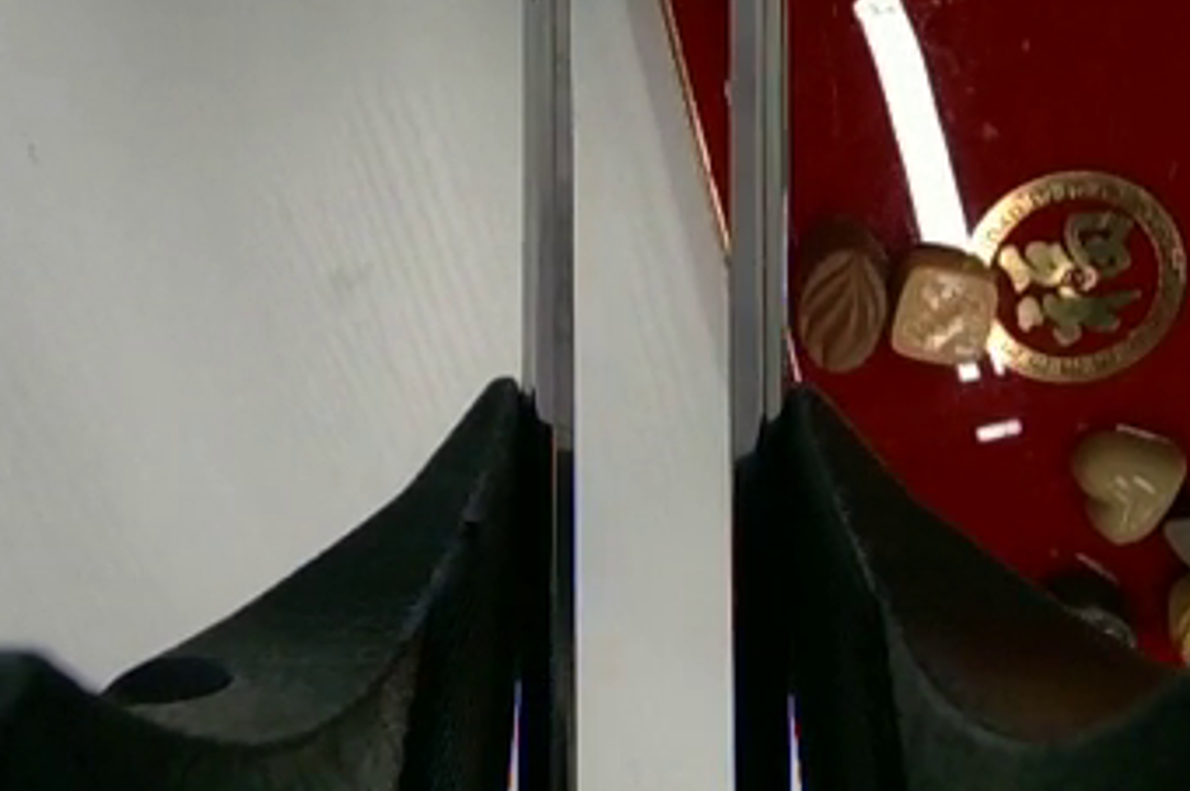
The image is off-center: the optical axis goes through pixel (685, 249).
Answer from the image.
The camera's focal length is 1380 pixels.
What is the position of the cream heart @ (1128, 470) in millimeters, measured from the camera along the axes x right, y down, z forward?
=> (112, 56, 346)
